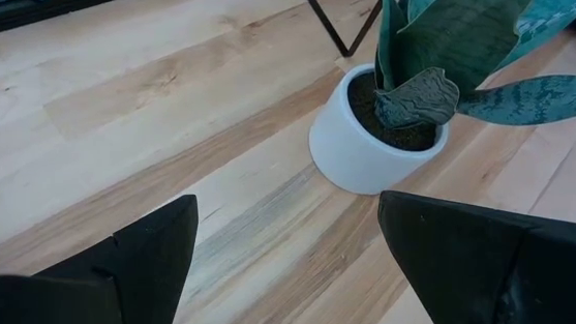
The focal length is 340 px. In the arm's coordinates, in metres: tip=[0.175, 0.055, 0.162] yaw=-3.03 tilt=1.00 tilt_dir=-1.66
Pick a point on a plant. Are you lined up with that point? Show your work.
Plant: at (461, 28)
Where the gripper would land, going straight down: (204, 303)
Offset right in the image ≈ 0.071 m
Offset up in the image ≈ 0.077 m
Image right, in the arm's axes = (cos(yaw), sin(yaw)) = (cos(-3.03), sin(-3.03)) = (-0.994, -0.111)
Image up, in the arm's axes = (-sin(yaw), cos(yaw)) = (0.111, -0.994)
Move = offset right * image right + offset up * image up = 0.071 * (-0.994, -0.111) + 0.077 * (0.111, -0.994) = (-0.062, -0.084) m
New position = tip + move = (0.175, 0.055) + (-0.062, -0.084) = (0.113, -0.029) m
Length of the move = sqrt((-0.062)^2 + (-0.084)^2) = 0.104 m
Lined up (within 0.02 m)? 0.104 >= 0.02, so no
